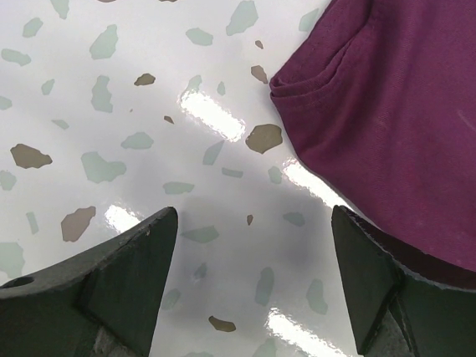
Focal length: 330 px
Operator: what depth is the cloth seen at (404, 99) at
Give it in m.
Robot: 0.166m
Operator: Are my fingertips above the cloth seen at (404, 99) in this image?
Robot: no
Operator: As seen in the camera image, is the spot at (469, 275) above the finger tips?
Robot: no
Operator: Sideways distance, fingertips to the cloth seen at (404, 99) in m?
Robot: right 0.076m
